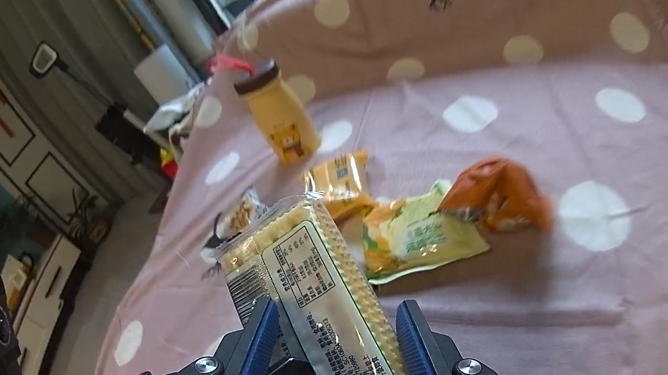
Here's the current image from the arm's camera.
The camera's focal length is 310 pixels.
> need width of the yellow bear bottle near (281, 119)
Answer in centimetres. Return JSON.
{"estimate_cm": 6.4}
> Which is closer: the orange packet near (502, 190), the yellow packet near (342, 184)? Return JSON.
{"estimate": "orange packet"}
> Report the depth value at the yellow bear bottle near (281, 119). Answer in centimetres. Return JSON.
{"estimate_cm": 37.5}
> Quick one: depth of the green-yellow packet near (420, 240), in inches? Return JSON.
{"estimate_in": 9.4}
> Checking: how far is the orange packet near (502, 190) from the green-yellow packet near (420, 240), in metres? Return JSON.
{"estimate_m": 0.075}
